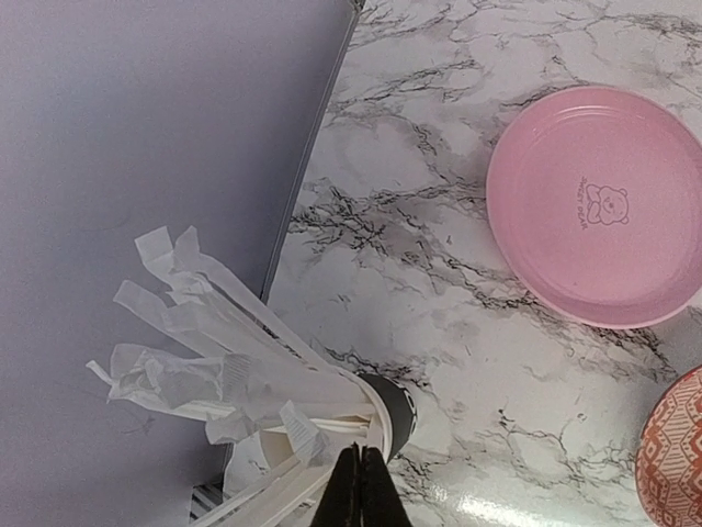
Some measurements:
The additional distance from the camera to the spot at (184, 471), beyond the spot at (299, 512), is 0.056 meters.
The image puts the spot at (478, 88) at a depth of 0.320 meters.
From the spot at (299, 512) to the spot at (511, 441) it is 0.217 meters.
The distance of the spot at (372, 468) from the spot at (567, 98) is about 0.315 meters.
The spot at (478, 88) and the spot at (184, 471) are 0.534 meters apart.
